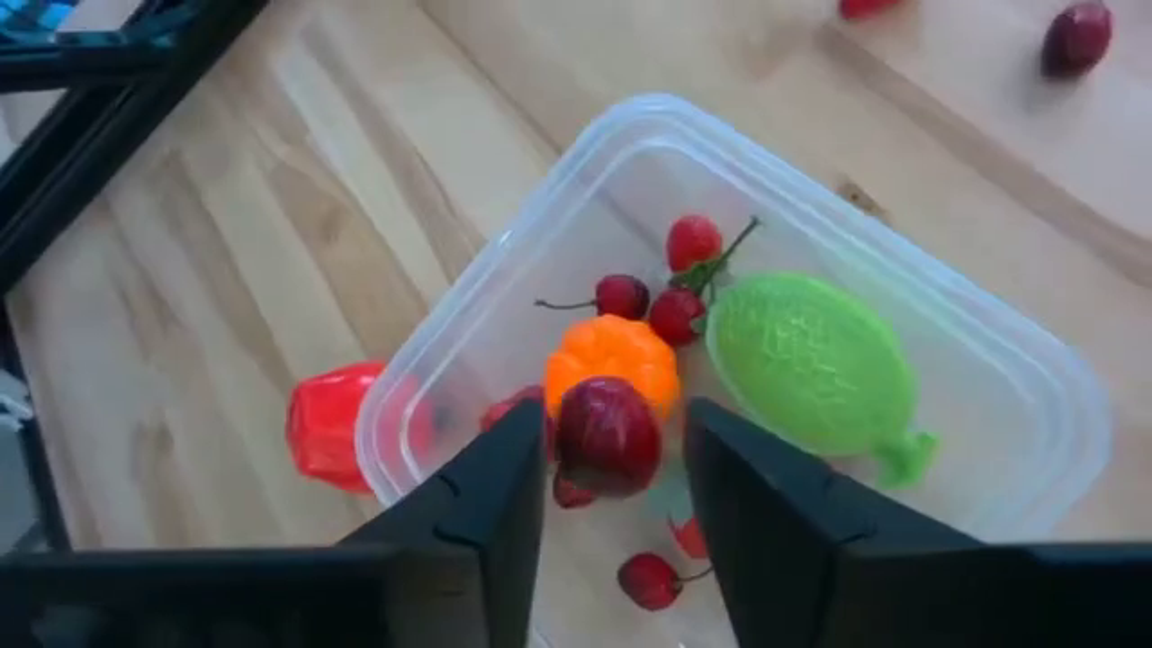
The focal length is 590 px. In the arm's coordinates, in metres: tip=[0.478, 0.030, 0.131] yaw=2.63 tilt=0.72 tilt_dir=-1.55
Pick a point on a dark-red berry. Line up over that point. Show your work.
Dark-red berry: pixel (607, 432)
Where the gripper would land: (631, 421)
Gap right in the image: about -0.004 m
Gap up in the image: about -0.002 m
Image right, in the arm's axes = (cos(yaw), sin(yaw)) = (cos(2.63), sin(2.63)) = (-0.872, 0.490)
Image up, in the arm's axes = (-sin(yaw), cos(yaw)) = (-0.490, -0.872)
Move = gap right * image right + gap up * image up = -0.004 * (-0.872, 0.490) + (-0.002) * (-0.490, -0.872) = (0.004, 0.000) m
Target = tip + move = (0.478, 0.030) + (0.004, 0.000) = (0.482, 0.030) m
Distance to move = sqrt(0.004^2 + 0.000^2) = 0.004 m
Lined up to begin with (within 0.02 m)? 0.004 < 0.02, so yes
